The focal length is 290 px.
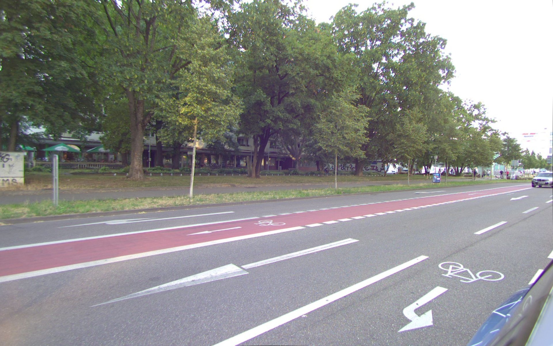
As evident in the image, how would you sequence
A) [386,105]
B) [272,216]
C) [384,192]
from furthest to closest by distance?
1. [386,105]
2. [384,192]
3. [272,216]

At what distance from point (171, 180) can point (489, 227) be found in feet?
54.0

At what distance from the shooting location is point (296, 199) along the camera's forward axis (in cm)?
1421

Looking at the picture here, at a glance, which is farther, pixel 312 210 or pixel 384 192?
pixel 384 192

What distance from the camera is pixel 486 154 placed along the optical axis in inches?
1457

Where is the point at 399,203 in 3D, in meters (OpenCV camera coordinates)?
(5.62, 1.46, 12.75)

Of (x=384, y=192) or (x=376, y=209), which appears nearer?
(x=376, y=209)

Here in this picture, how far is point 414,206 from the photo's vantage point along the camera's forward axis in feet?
38.8

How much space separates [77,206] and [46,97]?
5.16 m

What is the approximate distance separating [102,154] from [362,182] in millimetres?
34182

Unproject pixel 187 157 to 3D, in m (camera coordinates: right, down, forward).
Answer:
(-17.11, -2.34, 57.20)

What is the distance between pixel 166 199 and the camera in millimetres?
12161

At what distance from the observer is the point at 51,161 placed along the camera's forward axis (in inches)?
1323

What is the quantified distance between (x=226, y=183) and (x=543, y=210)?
52.6 ft

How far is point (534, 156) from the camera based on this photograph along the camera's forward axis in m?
61.0

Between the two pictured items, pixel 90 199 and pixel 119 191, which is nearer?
pixel 90 199

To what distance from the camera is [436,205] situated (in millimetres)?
12177

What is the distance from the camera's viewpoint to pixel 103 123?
59.9 feet

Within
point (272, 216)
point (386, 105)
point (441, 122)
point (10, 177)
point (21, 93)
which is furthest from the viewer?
point (441, 122)

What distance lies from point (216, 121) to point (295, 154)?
137 feet

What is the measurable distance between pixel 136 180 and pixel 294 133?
1125cm

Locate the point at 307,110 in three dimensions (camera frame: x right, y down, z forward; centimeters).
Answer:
(233, -378, 1905)

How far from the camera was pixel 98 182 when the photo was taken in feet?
50.8
